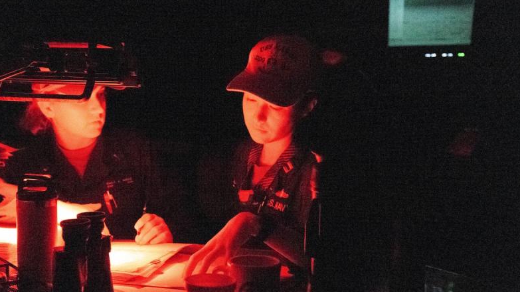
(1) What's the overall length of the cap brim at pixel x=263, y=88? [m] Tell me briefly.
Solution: Roughly 0.19 m.
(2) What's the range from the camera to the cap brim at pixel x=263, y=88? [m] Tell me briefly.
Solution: 1.70 m, roughly.
